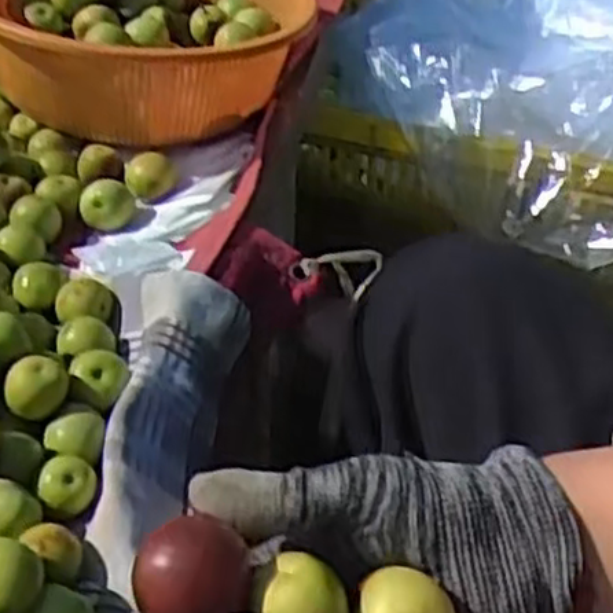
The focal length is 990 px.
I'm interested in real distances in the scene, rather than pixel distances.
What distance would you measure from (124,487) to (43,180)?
294mm

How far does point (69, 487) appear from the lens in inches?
19.74

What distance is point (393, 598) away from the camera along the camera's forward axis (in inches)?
12.32

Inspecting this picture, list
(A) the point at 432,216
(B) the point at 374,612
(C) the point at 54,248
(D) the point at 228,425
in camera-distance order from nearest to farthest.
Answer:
(B) the point at 374,612 < (C) the point at 54,248 < (D) the point at 228,425 < (A) the point at 432,216

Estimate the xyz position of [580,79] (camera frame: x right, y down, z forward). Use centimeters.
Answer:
(26.6, -22.0, 96.1)

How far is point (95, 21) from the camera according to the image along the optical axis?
2.654ft

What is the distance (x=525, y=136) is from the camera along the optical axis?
969mm

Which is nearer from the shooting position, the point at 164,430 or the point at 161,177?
the point at 164,430

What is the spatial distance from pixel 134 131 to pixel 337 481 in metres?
0.494

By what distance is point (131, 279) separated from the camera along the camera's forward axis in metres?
0.641

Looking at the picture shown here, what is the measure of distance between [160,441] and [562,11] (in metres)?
0.737

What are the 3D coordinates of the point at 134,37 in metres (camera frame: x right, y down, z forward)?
(-0.140, -0.218, 0.819)

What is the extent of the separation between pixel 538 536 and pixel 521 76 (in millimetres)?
734

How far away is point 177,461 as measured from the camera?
0.550 meters

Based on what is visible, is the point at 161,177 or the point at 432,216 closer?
the point at 161,177

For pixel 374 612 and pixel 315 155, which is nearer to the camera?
pixel 374 612

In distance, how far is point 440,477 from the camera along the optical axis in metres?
0.332

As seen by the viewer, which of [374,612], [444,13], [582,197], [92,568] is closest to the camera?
[374,612]

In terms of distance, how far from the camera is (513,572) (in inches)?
12.88

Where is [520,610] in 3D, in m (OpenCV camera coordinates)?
(0.071, 0.102, 0.327)

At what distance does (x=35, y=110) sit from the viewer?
772mm

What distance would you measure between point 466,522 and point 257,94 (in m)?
0.558

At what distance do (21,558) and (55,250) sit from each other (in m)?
0.289
